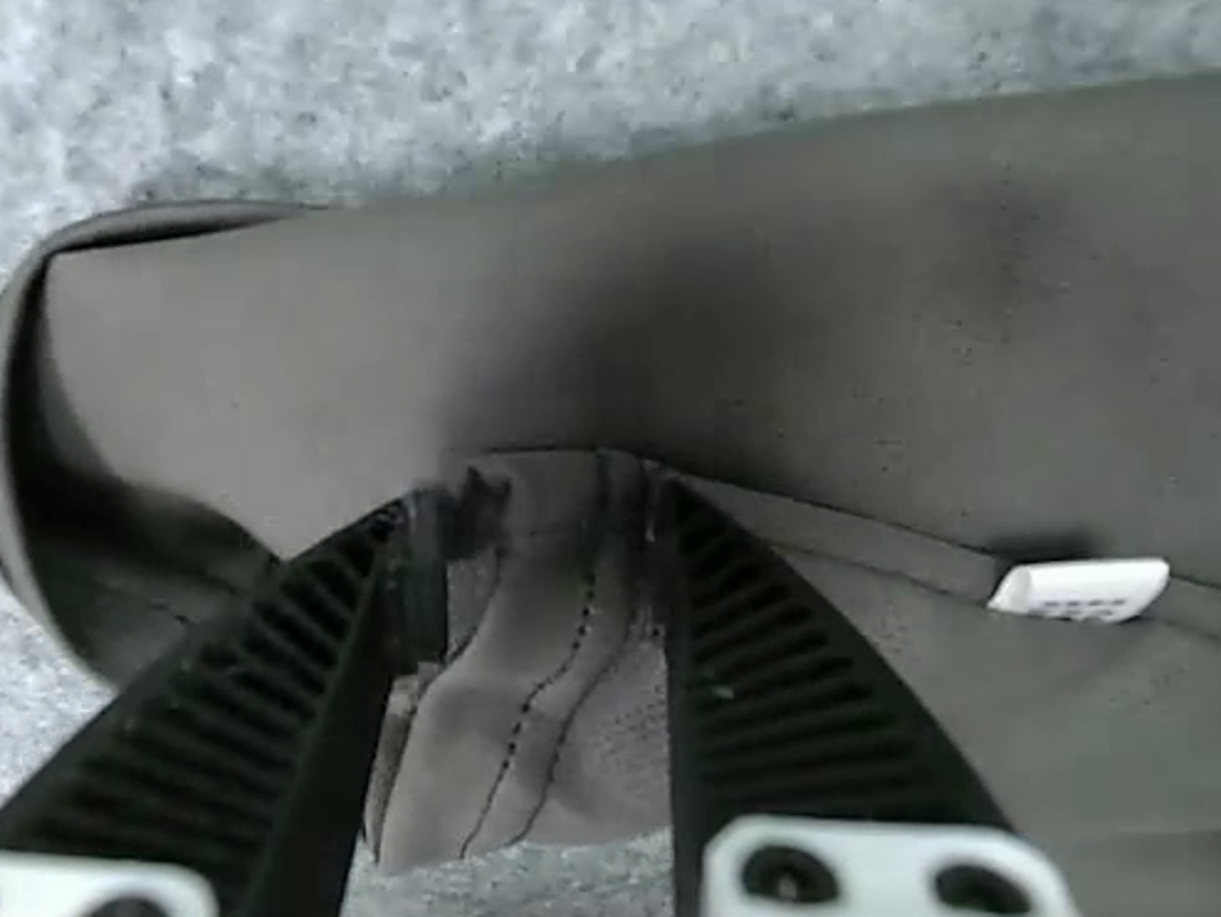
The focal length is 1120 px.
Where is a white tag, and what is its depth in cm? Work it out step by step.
Pixel: (1073, 589)
Opposite edges: (994, 591), (1162, 591)
Apparent size = 1162 - 994 = 168 px
Actual size ≈ 2.0 cm
Distance from the camera = focal length * actual size / apparent size = 1120 * 2.0 / 168 = 13.3 cm
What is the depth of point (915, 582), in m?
0.138
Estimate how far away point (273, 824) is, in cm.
8.3
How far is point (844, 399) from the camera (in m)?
0.131
